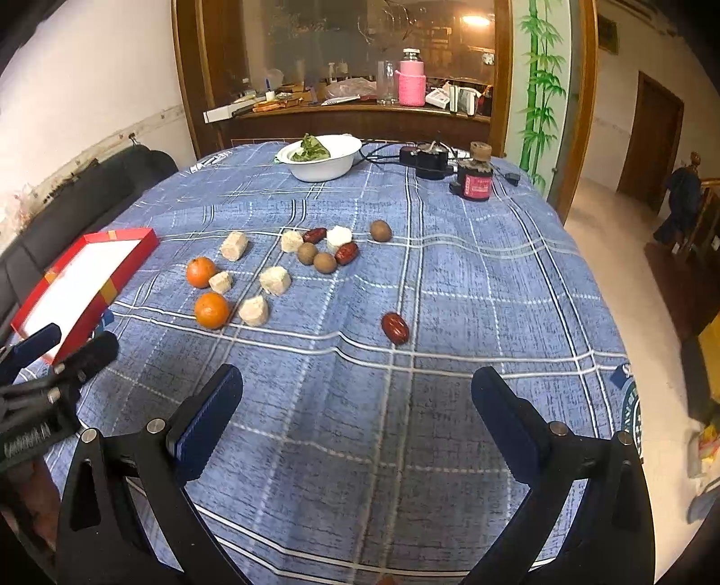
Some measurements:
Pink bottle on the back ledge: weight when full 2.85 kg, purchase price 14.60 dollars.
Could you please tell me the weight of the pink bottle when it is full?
The pink bottle weighs 2.85 kg when full.
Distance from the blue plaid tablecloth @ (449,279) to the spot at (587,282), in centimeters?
16.1 centimetres
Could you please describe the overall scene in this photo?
A table covered with a blue plaid cloth stands in an indoor room, with dark gripper jaws visible in the foreground. Small items are scattered on the table, including orange fruits, pale chunks, round brown objects and reddish-brown date-like objects. Farther back are a white bowl with green leaves in it, a dark jar and a cluttered ledge holding a pink bottle.
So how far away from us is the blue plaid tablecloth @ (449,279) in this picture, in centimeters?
25.8 centimetres
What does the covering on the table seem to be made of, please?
It seems to be made of woven fabric.
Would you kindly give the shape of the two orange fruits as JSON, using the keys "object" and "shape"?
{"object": "orange fruits", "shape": "round"}
